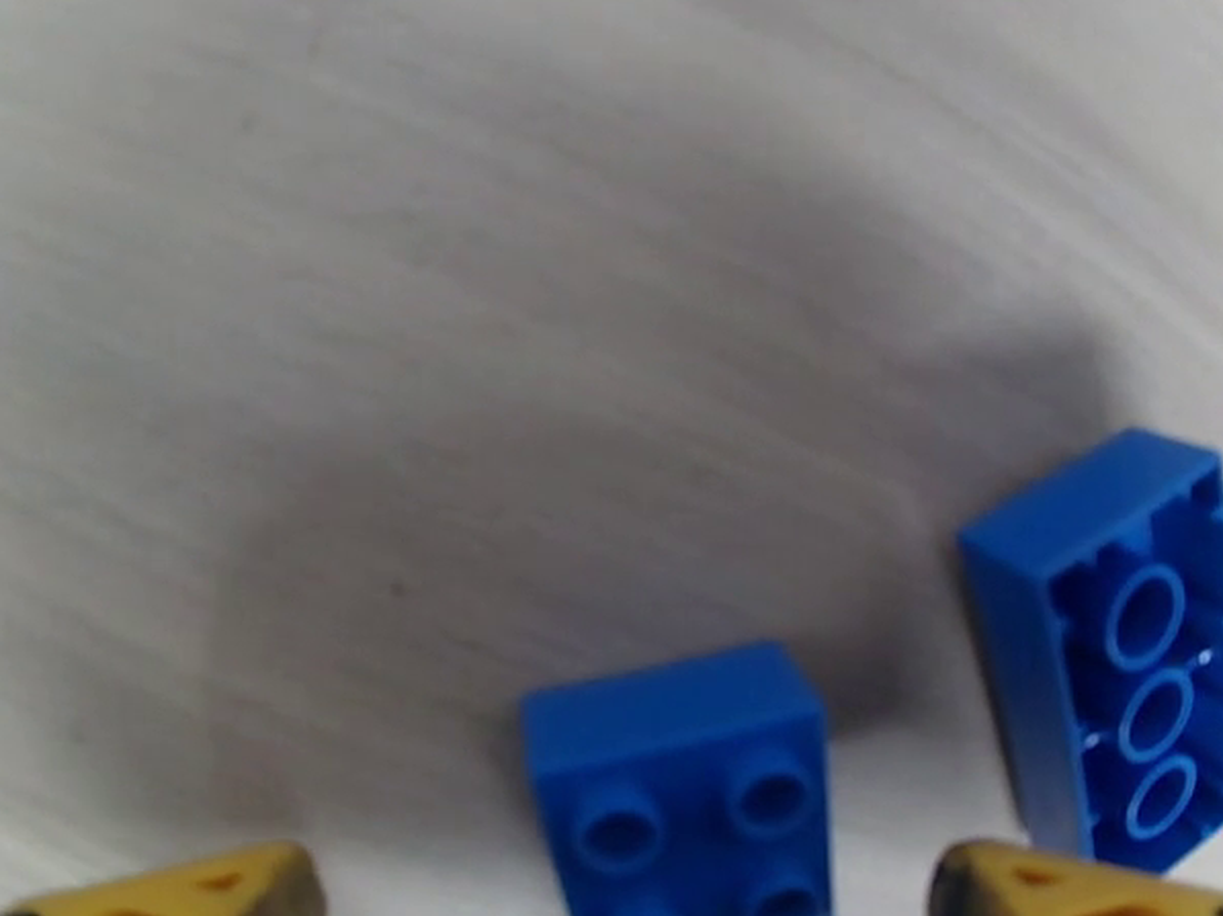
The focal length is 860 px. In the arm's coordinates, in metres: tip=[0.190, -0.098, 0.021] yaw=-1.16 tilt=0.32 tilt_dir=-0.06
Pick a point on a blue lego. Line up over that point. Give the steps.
Blue lego: at (681, 775)
Where the gripper would land: (630, 901)
Gap right in the image ≈ 0.005 m
Gap up in the image ≈ 0.019 m
Image right, in the arm's axes = (cos(yaw), sin(yaw)) = (cos(-1.16), sin(-1.16)) = (0.399, -0.917)
Image up, in the arm's axes = (-sin(yaw), cos(yaw)) = (0.917, 0.399)
Move = gap right × image right + gap up × image up = 0.005 × (0.399, -0.917) + 0.019 × (0.917, 0.399) = (0.019, 0.003) m
Target = tip + move = (0.190, -0.098) + (0.019, 0.003) = (0.209, -0.095) m
Distance to move = √(0.019² + 0.003²) = 0.019 m
Lined up before moving (within 0.02 m)? 0.019 < 0.02, so yes
